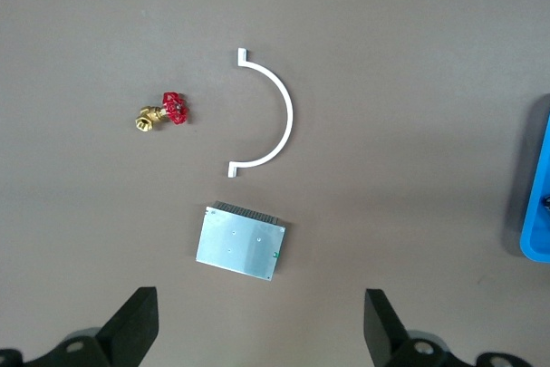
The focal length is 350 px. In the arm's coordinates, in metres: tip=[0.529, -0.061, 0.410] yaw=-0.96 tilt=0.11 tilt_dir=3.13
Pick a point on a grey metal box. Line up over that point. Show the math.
Grey metal box: pixel (240, 239)
Where the gripper would land: (293, 167)
Gap right in the picture ≈ -0.086 m
Gap up in the picture ≈ -0.111 m
Picture right, in the arm's axes = (cos(yaw), sin(yaw)) = (cos(-0.96), sin(-0.96)) = (0.574, -0.819)
Picture up, in the arm's axes = (-sin(yaw), cos(yaw)) = (0.819, 0.574)
Move = gap right × picture right + gap up × picture up = -0.086 × (0.574, -0.819) + (-0.111) × (0.819, 0.574) = (-0.140, 0.007) m
Target = tip + move = (0.529, -0.061) + (-0.140, 0.007) = (0.389, -0.054) m
Length of the move = √((-0.140)² + 0.007²) = 0.140 m
Lined up before the move (within 0.02 m)? 0.140 ≥ 0.02, so no
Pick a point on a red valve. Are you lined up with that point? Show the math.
Red valve: pixel (174, 105)
Where the gripper would land: (293, 167)
Gap right in the picture ≈ -0.173 m
Gap up in the picture ≈ 0.103 m
Picture right, in the arm's axes = (cos(yaw), sin(yaw)) = (cos(-0.96), sin(-0.96)) = (0.574, -0.819)
Picture up, in the arm's axes = (-sin(yaw), cos(yaw)) = (0.819, 0.574)
Move = gap right × picture right + gap up × picture up = -0.173 × (0.574, -0.819) + 0.103 × (0.819, 0.574) = (-0.015, 0.201) m
Target = tip + move = (0.529, -0.061) + (-0.015, 0.201) = (0.514, 0.140) m
Length of the move = √((-0.015)² + 0.201²) = 0.202 m
Lined up (within 0.02 m)? 0.202 ≥ 0.02, so no
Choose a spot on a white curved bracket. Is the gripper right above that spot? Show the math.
White curved bracket: pixel (242, 53)
Where the gripper would land: (293, 167)
Gap right in the picture ≈ -0.072 m
Gap up in the picture ≈ 0.176 m
Picture right, in the arm's axes = (cos(yaw), sin(yaw)) = (cos(-0.96), sin(-0.96)) = (0.574, -0.819)
Picture up, in the arm's axes = (-sin(yaw), cos(yaw)) = (0.819, 0.574)
Move = gap right × picture right + gap up × picture up = -0.072 × (0.574, -0.819) + 0.176 × (0.819, 0.574) = (0.103, 0.160) m
Target = tip + move = (0.529, -0.061) + (0.103, 0.160) = (0.632, 0.099) m
Length of the move = √(0.103² + 0.160²) = 0.190 m
Lined up (within 0.02 m)? 0.190 ≥ 0.02, so no
